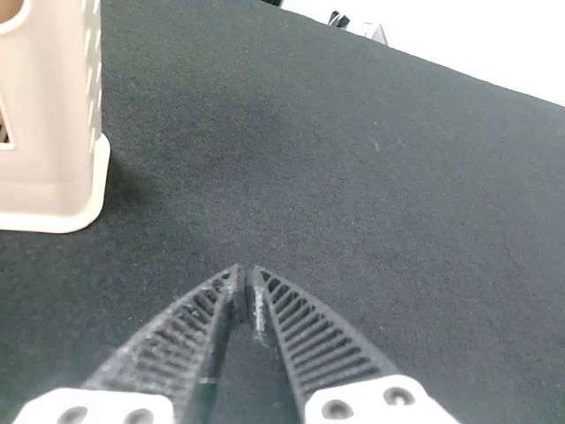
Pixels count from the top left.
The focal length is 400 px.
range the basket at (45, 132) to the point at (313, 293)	138 millimeters.
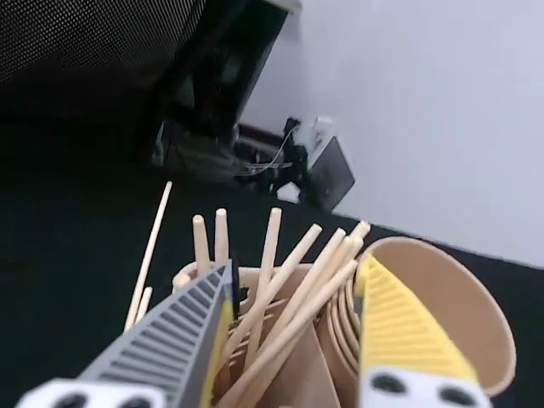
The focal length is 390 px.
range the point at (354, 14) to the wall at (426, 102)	736 millimeters.
